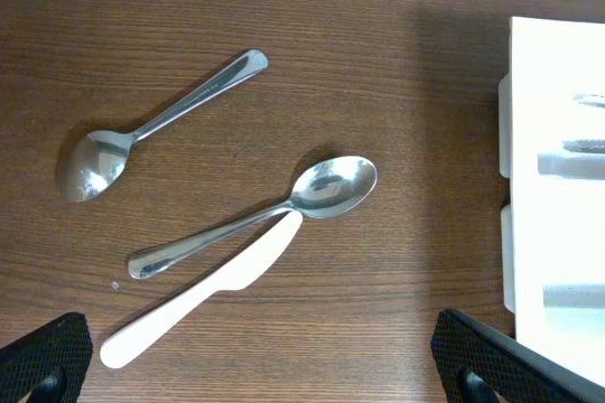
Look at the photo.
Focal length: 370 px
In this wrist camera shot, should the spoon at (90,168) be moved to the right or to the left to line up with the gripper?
right

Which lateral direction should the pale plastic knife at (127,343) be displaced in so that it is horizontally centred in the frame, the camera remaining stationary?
right

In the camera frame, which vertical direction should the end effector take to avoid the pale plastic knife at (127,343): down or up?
up

